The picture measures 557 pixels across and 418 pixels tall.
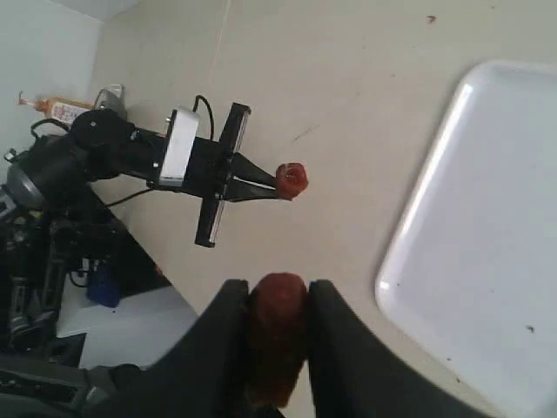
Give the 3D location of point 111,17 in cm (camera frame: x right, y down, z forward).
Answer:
(-69.1, -73.0, 181.2)

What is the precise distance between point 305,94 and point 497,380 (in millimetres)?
428

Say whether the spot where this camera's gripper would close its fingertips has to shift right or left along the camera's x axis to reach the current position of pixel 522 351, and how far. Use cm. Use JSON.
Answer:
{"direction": "right", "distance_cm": 19.0}

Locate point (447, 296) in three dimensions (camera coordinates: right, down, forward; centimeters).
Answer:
(15.5, 9.4, 39.2)

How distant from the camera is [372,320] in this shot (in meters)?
0.458

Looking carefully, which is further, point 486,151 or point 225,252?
point 225,252

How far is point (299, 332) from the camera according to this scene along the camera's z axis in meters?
0.104

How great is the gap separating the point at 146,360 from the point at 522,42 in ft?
4.571

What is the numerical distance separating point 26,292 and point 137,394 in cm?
122.7

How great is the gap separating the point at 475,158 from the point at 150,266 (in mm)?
1131

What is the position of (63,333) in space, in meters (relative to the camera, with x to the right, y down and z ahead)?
(-0.629, 0.418, 1.280)

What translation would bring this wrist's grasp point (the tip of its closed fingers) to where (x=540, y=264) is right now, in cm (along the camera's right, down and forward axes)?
(20.4, 2.4, 21.4)

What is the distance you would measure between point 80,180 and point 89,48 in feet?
5.980

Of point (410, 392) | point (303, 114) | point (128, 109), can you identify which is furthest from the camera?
point (128, 109)

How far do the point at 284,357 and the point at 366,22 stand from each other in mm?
528

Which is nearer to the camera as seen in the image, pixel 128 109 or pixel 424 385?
pixel 424 385

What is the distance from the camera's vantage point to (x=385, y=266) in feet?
1.460

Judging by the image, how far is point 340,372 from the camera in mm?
75

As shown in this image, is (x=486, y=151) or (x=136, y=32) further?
(x=136, y=32)

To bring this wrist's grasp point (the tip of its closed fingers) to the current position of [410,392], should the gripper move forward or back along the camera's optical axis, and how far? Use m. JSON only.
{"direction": "back", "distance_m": 0.053}

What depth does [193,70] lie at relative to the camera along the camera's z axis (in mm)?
993

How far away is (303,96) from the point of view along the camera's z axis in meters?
0.631

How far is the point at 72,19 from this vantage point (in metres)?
1.920

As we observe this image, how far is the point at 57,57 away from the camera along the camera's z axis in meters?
1.962

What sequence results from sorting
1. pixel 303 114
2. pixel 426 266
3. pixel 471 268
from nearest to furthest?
pixel 471 268, pixel 426 266, pixel 303 114

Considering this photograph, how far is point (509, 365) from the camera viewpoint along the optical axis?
34.0cm

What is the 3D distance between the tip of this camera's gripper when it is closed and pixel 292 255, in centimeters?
46.7
